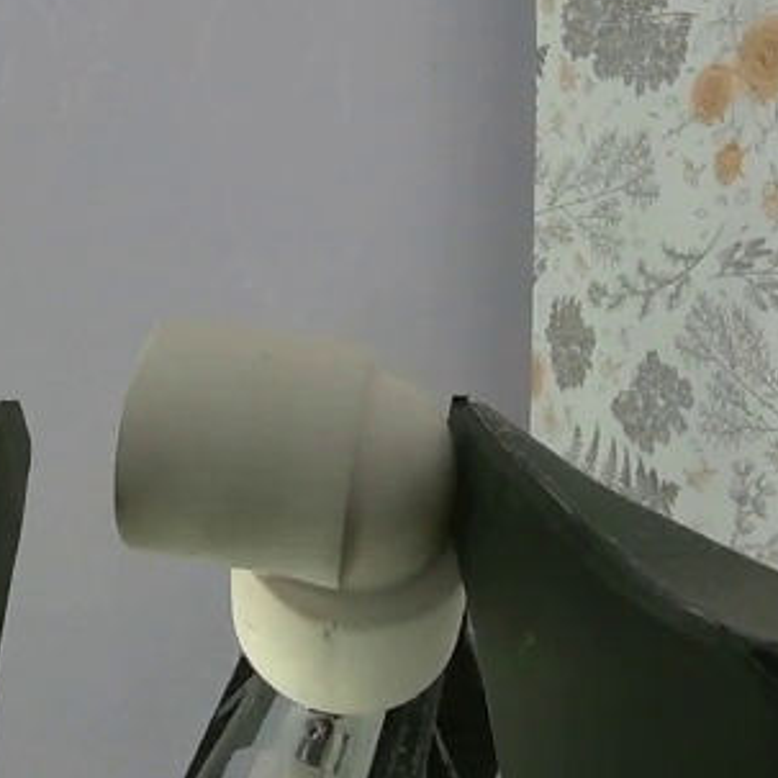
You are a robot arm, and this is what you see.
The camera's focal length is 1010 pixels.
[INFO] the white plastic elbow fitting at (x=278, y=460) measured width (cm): 5
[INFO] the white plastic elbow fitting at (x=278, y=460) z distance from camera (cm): 13
